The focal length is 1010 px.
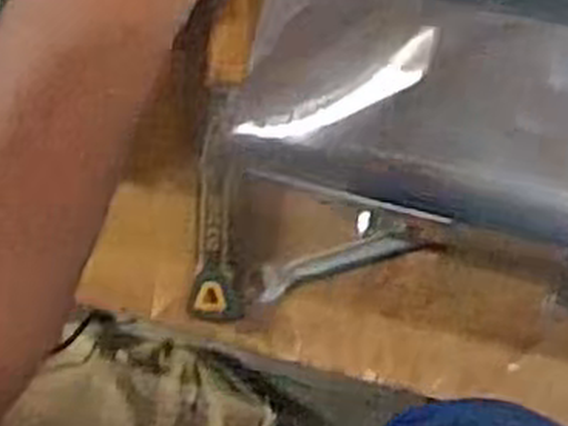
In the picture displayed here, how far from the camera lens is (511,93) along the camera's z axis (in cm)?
35.1

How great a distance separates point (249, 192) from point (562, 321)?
0.213m

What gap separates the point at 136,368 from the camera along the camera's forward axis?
1291 millimetres

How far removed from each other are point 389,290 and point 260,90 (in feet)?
1.009

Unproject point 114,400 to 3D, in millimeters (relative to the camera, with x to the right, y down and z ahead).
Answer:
(-206, 230, 1240)

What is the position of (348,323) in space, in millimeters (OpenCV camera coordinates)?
(42, 71, 649)

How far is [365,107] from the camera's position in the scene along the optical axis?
14.17 inches

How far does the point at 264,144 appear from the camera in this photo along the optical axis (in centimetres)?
36.4

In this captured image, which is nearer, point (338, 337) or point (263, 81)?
point (263, 81)

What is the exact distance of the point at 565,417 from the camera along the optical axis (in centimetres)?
61.5

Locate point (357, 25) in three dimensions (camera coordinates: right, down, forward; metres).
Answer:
(0.026, -0.066, 0.361)

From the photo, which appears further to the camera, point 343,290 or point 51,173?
point 343,290

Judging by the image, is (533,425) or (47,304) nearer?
(47,304)

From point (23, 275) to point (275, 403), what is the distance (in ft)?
3.193

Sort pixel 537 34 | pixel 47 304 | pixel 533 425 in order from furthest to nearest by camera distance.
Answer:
pixel 533 425
pixel 47 304
pixel 537 34

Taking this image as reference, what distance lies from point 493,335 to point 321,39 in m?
0.327

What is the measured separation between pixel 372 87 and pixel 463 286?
12.06 inches

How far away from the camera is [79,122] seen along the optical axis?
361 mm

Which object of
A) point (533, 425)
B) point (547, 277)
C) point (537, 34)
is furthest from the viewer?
point (547, 277)

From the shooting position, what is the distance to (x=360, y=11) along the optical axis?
360 millimetres

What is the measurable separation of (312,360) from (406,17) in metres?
0.335

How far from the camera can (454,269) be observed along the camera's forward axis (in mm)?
642

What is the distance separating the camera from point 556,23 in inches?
13.50
